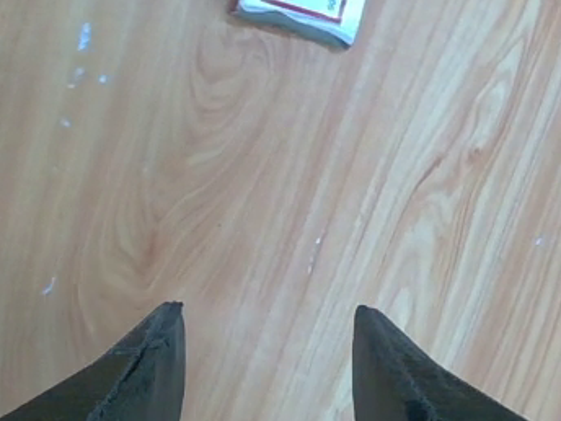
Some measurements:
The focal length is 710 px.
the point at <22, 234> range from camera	22 centimetres
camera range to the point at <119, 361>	11 centimetres
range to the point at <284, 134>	24 centimetres
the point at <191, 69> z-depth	23 centimetres
